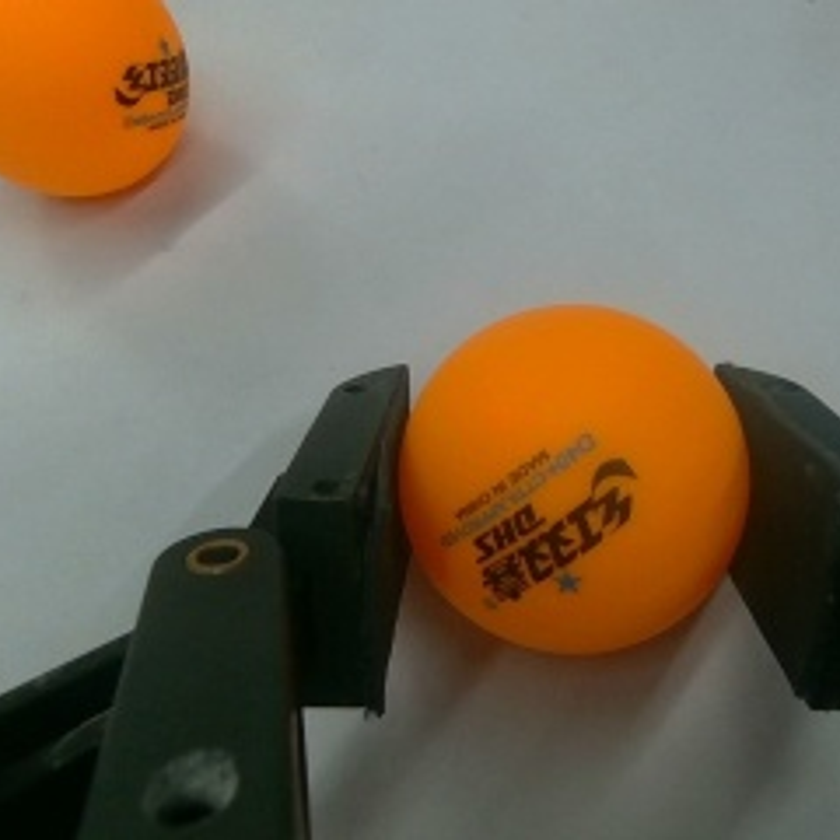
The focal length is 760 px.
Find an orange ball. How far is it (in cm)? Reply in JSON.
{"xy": [575, 477], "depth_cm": 6.2}
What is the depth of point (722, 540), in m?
0.071
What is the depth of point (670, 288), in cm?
12.8
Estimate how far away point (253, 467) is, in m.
0.114
